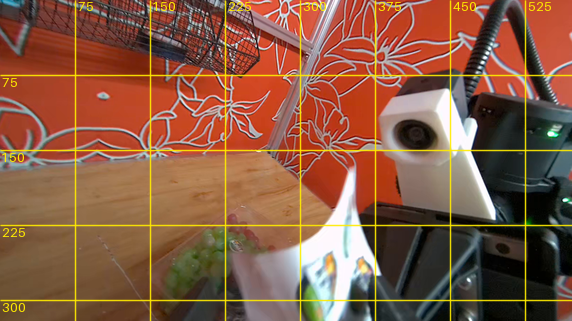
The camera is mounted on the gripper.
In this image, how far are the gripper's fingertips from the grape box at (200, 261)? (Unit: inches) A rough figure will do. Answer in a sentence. It measures 12 in.
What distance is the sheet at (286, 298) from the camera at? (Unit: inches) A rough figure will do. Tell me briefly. Estimated at 3 in.
